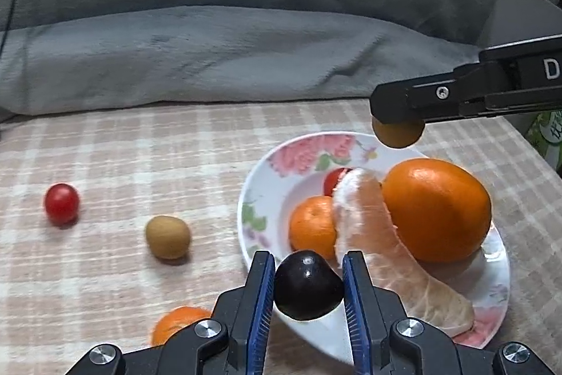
Now determine: the peeled pomelo segment or the dark plum, which is farther from the camera? Answer in JSON.
Answer: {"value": "peeled pomelo segment"}
Camera distance of the small mandarin (inches)? Answer in JSON.
Answer: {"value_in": 7.5}
Is the dark plum's width bigger than 0.37 in? Answer in JSON.
Answer: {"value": true}
Give the depth of the folded grey blanket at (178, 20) relative to the camera. [inches] Answer in JSON.
Answer: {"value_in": 10.6}
How far away from the viewer does the flowered plate sit (inches)? Answer in JSON.
Answer: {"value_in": 8.0}
Let me know the depth of the longan. [inches] Answer in JSON.
Answer: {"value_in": 7.0}
How far is the small mandarin at (313, 229) from the peeled pomelo segment at (390, 255) (inches)? Answer in JSON.
Answer: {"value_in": 1.7}
